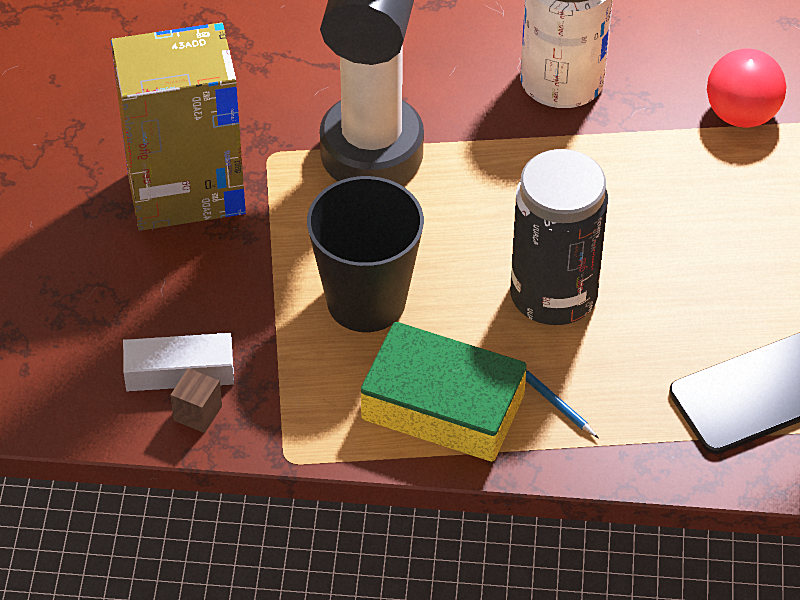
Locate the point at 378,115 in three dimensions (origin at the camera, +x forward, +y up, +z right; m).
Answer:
(1.989, 0.150, -0.018)

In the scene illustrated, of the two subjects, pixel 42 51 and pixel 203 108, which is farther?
pixel 42 51

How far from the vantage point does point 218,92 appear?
1.90 m

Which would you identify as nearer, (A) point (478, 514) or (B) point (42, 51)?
(B) point (42, 51)

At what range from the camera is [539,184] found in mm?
1856

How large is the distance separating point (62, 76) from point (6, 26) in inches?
3.21

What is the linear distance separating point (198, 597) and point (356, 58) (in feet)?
2.85

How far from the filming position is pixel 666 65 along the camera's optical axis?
6.988ft

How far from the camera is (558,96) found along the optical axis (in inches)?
81.86

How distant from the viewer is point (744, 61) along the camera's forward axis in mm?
2041

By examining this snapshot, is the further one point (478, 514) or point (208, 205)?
point (478, 514)

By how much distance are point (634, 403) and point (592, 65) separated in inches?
12.56

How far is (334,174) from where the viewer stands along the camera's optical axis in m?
2.04

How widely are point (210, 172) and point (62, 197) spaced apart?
0.14 metres

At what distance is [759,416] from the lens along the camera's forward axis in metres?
1.89

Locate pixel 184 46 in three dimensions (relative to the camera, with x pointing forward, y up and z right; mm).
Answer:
(1917, 199, -169)

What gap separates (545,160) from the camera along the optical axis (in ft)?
6.14

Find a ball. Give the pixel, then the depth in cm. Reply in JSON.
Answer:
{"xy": [746, 87], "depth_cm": 203.4}

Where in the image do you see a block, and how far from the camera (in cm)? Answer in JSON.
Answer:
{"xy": [196, 400], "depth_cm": 186.4}
